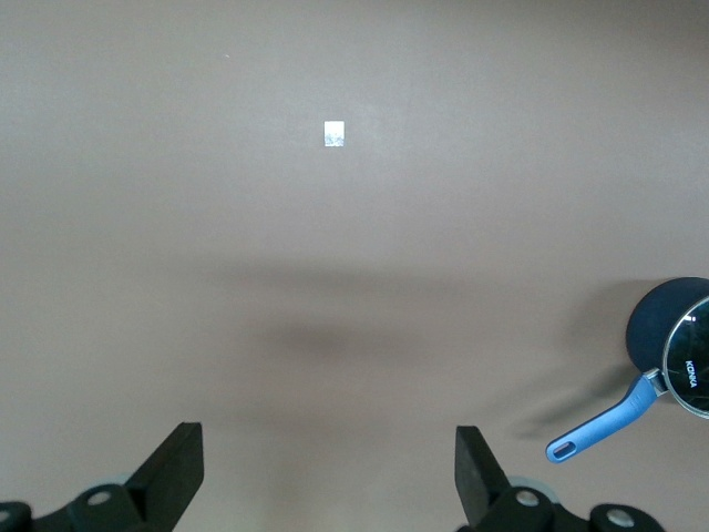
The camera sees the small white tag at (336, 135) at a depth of 0.544 meters.
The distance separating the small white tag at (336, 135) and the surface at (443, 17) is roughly 0.190 meters.
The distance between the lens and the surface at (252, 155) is 0.548 meters.
